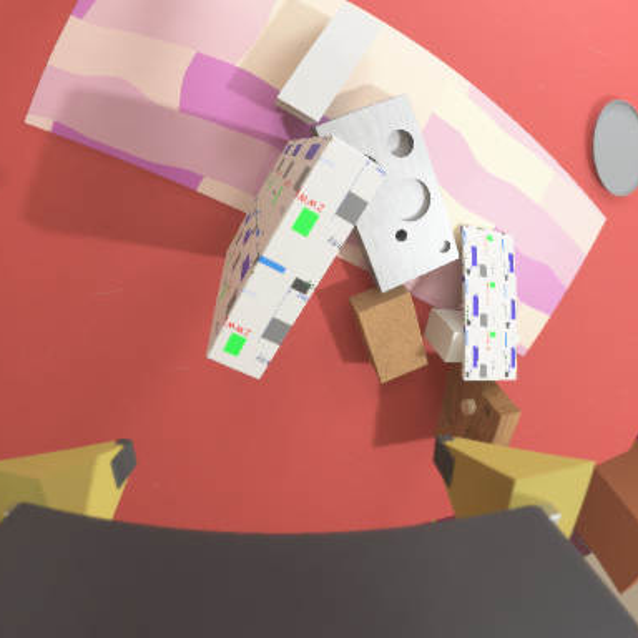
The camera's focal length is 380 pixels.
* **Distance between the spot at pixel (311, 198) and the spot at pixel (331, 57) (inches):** 7.7 inches
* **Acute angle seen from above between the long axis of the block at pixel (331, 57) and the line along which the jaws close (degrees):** 57 deg
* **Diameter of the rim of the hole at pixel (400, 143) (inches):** 1.1 inches
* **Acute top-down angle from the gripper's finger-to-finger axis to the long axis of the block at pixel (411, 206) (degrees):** 67 deg
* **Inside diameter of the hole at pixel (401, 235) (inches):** 0.5 inches
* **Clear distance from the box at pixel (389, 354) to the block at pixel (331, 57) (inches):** 7.4 inches
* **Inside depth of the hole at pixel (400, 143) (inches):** 0.5 inches
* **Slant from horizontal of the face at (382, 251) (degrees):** 0 deg
